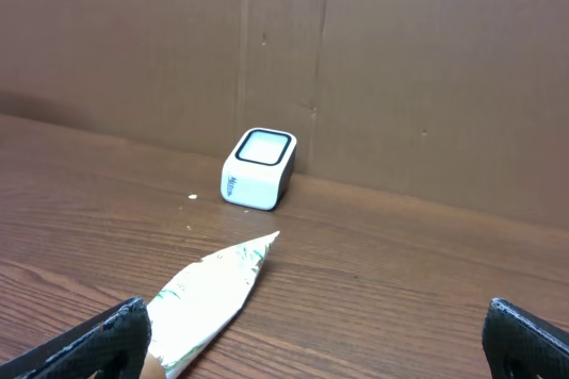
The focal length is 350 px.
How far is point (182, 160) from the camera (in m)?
0.661
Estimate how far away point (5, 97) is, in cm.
78.3
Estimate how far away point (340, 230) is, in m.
0.495
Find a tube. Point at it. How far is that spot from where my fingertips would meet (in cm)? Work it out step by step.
Where the fingertips would meet: pixel (313, 317), depth ≈ 9.5 cm
Tube: pixel (197, 302), depth ≈ 29.3 cm
Forward = object depth − fingertip depth = 29.3 − 9.5 = 19.8 cm
Right of the fingertips ≈ -9.9 cm
Down from the fingertips ≈ 6.1 cm
Distance = √(forward² + right² + down²) = √(19.8² + (-9.9)² + 6.1²) = 23.0 cm
